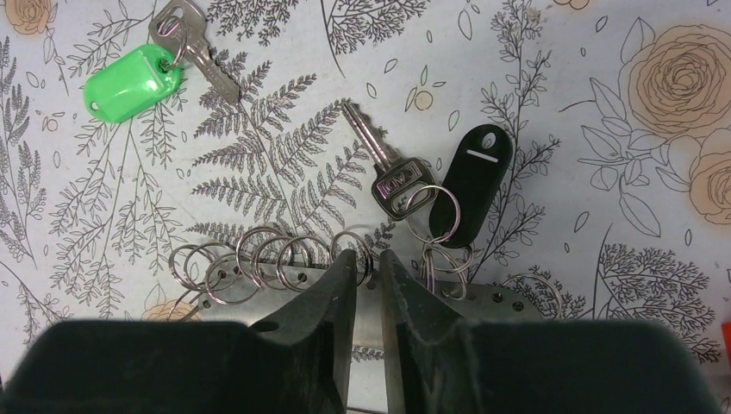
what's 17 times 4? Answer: 68
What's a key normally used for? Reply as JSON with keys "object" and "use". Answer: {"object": "key", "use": "opening and closing a lock"}
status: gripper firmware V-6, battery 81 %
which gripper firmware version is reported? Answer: V-6
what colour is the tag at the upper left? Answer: Bright green
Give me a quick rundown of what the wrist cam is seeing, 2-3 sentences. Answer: Two keys with plastic tags lie on a pale surface printed with ferns, leaves and flowers. Below them is a metal strip with holes and a number of loose metal rings on and around it. The dark gripper fingers come in from the bottom edge.
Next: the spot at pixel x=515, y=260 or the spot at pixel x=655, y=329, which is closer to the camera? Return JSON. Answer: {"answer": "spot at pixel x=655, y=329"}
